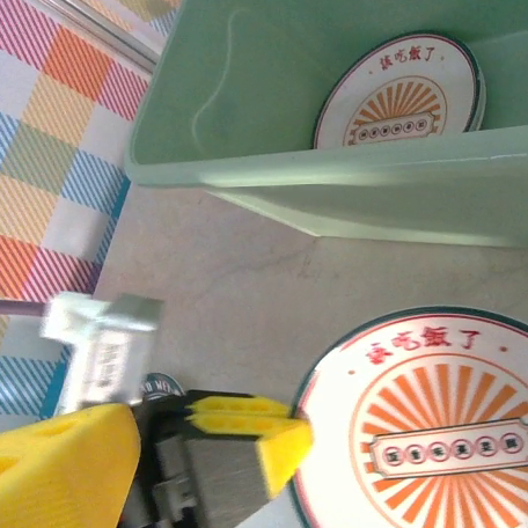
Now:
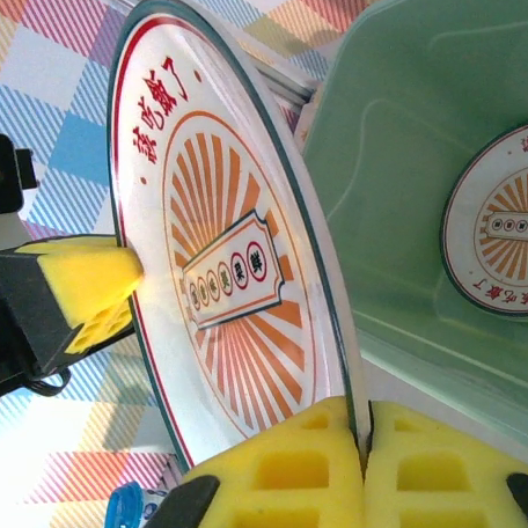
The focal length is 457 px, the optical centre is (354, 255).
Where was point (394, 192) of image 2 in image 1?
[264, 105]
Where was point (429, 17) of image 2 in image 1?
out of view
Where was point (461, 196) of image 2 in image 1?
[329, 116]
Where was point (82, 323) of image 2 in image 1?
moved
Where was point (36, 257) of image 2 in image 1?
moved
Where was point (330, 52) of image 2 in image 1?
hidden
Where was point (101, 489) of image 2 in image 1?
out of view
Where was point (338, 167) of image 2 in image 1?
[205, 67]
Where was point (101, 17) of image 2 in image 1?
out of view
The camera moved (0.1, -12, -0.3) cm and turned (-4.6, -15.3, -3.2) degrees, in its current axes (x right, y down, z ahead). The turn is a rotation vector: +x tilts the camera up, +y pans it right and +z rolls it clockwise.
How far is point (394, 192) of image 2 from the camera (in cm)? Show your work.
In image 1: (264, 105)
Lens distortion: small
Corrected for the turn = (264, 105) rotated by (4.6, 15.3, 3.2) degrees = (396, 64)
Parallax in y = 64 - 192 = -128 px
Pixels from centre = 64 - 255 = -191 px
Depth = (focal length × move down - pixels from centre × move ahead) / parallax = (457 × (-12) - (-191) × (-0.3)) / (-128) = (-5484 - 57.3) / (-128) = -5541.3 / (-128) = 43.3 cm
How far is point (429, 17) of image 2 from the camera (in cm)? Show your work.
In image 1: out of view, so can't triangulate
Estimated depth ≈ 33.7 cm
